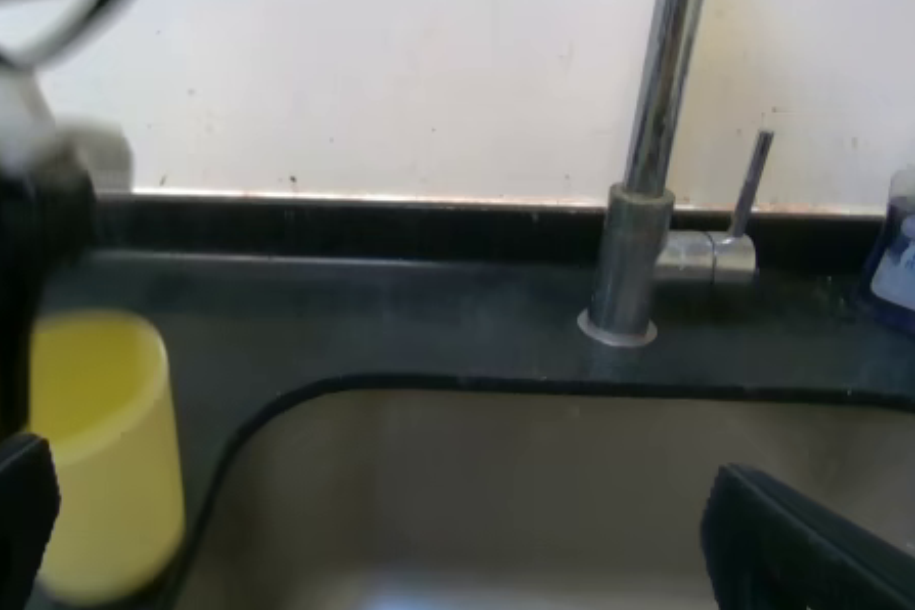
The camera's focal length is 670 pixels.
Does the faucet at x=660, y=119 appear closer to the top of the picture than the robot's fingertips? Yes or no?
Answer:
Yes
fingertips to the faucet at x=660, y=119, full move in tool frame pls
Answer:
Right: 145 mm, then down: 32 mm, then forward: 283 mm
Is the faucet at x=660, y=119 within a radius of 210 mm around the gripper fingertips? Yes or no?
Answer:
No
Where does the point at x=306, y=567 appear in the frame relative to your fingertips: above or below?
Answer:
Below
